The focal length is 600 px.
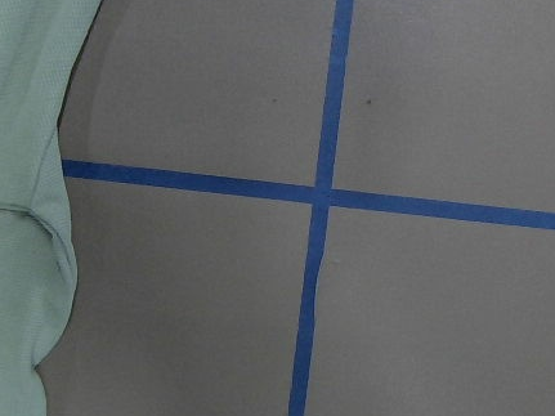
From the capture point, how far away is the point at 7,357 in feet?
1.166

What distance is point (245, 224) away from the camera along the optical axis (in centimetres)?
34.6

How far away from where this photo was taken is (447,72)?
338mm

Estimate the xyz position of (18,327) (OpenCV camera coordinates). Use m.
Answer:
(-0.149, 0.069, 0.354)

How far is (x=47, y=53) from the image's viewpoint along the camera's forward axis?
1.119 feet

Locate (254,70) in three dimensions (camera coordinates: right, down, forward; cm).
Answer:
(-1.3, -7.9, 34.3)

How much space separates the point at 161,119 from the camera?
1.137ft

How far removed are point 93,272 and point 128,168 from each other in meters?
0.064

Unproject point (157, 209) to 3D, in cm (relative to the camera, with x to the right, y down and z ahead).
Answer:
(-6.8, 0.1, 34.8)

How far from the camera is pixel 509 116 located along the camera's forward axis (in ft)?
1.105

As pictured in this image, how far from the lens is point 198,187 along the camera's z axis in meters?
0.347

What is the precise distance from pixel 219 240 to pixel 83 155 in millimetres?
91

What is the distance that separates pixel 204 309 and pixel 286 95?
132mm

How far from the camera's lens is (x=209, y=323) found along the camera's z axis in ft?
1.145

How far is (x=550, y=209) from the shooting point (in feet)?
1.108

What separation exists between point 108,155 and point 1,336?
12.2 centimetres

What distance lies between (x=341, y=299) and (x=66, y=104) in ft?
0.634

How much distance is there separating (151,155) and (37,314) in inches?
4.45
